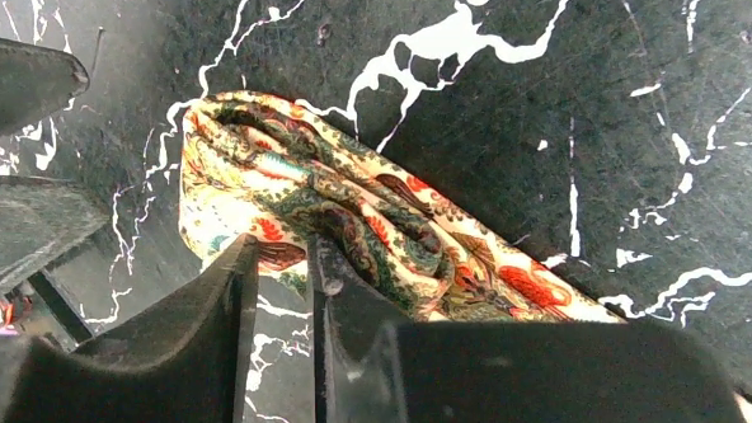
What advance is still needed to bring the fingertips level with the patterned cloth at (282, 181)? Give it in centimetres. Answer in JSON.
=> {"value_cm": 0.7}
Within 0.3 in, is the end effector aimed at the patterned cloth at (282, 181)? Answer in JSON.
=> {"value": false}
